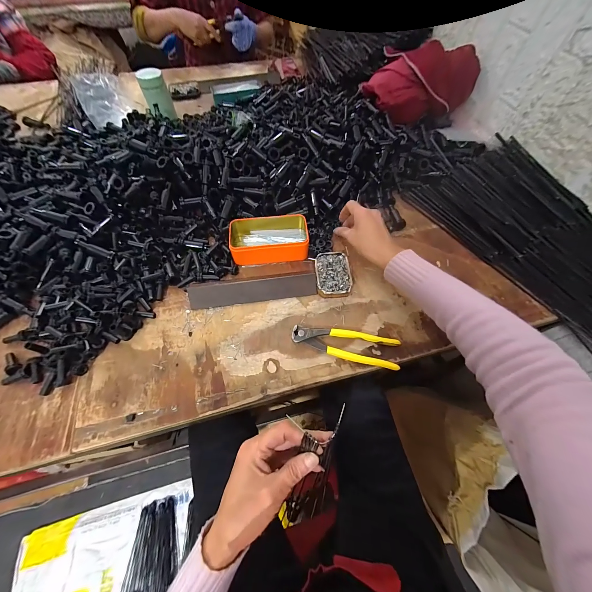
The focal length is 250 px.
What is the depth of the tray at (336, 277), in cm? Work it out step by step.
Edge pixels: (333, 251), (333, 297)
Real size across the line of sight ≈ 8.3 cm
Size in the image = 297 - 251 = 46 px
Depth = focal length × real size / size in the image = 250 × 8.3 / 46 = 45.1 cm
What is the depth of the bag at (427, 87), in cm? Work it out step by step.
Edge pixels: (361, 91), (480, 63)
Real size across the line of sight ≈ 30.0 cm
Size in the image = √((480 - 361)² + (91 - 63)²) = 122 px
Depth = focal length × real size / size in the image = 250 × 30.0 / 122 = 61.5 cm
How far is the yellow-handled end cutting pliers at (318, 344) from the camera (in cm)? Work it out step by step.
Edge pixels: (293, 342), (397, 364)
Real size across the line of sight ≈ 16.8 cm
Size in the image = √((397 - 293)² + (364 - 342)²) = 106 px
Depth = focal length × real size / size in the image = 250 × 16.8 / 106 = 39.6 cm
